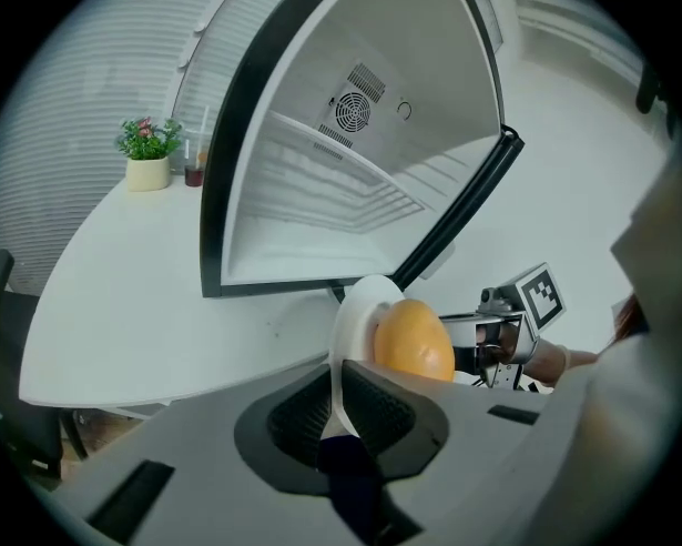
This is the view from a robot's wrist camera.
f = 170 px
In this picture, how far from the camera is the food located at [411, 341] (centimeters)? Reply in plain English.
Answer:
I'd say 11.2 cm.
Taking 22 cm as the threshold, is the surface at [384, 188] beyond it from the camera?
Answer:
Yep.
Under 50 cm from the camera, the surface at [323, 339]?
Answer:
Yep.
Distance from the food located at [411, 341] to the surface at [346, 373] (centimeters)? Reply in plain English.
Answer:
The distance is about 5.2 cm.
